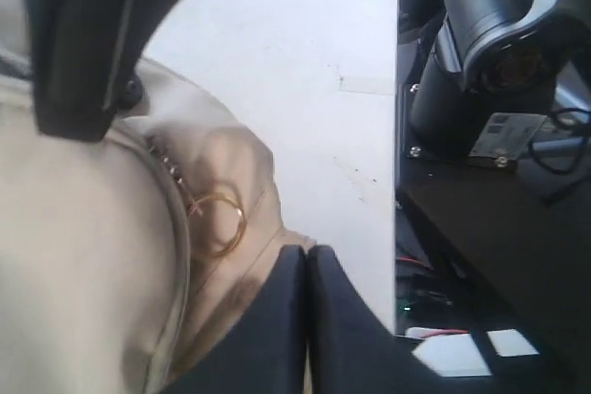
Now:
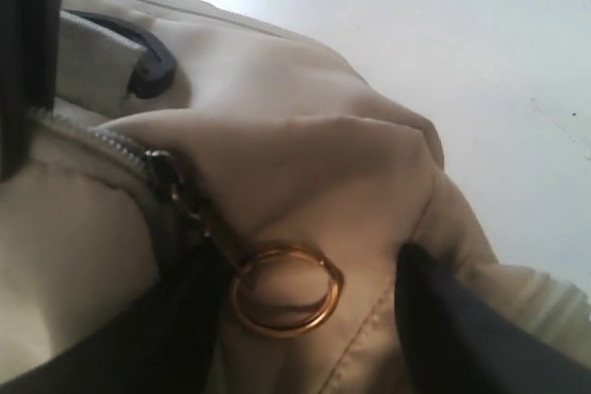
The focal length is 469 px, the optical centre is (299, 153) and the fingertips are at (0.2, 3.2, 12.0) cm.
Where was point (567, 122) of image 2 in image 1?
[352, 174]
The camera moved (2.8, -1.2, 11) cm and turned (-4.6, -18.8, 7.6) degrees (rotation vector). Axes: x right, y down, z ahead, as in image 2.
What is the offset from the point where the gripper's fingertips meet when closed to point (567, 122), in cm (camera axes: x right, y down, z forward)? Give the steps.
In image 1: (352, 174)
Lens distortion: small
Corrected for the turn = (352, 174) rotated by (4.6, 18.8, -7.6) degrees = (520, 117)
Disparity in x = 520 - 567 = -47 px
Pixels from centre = 520 - 299 = 221 px
Depth = (focal length * move right - pixels from centre * move ahead) / disparity = (469 * 2.8 - 221 * 11) / (-47) = (1313.2 - 2431) / (-47) = -1117.8 / (-47) = 23.8 cm
Right of the camera ≈ 13.4 cm
Down from the camera ≈ -1.5 cm
From the fingertips = (right, down, depth) - fingertips = (13.4, -1.5, 23.8) - (0.2, 3.2, 12.0) = (13.2, -4.7, 11.8) cm
If I closed now, would that point be between the fingertips? no
